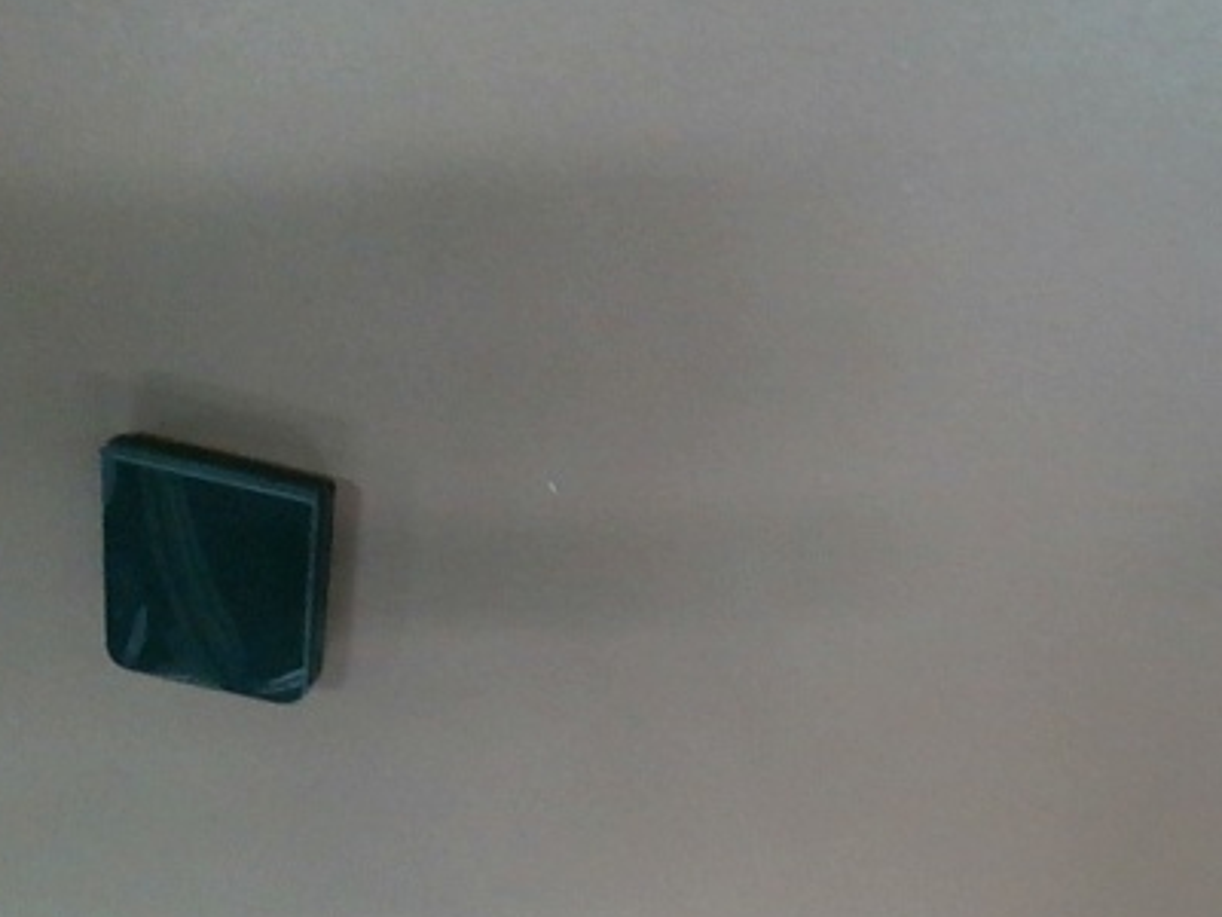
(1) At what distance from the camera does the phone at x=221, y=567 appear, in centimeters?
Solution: Roughly 39.4 centimeters from the viewpoint.
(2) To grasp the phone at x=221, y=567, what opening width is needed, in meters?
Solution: 0.077 meters wide.
